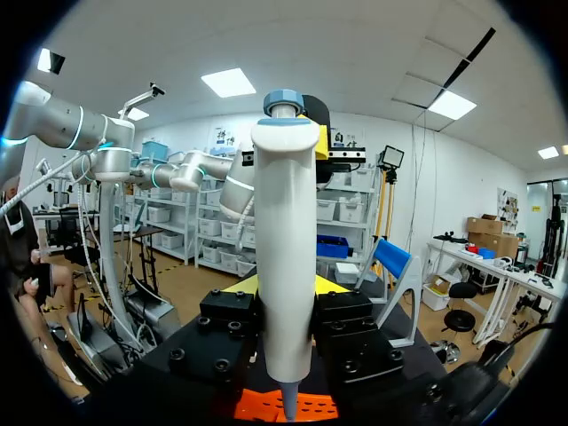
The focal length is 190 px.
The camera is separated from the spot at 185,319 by 1.30 m.
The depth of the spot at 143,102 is 0.60 m.
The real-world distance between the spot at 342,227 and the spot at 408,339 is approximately 2.33 m.
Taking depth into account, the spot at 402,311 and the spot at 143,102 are 1.46 m apart.
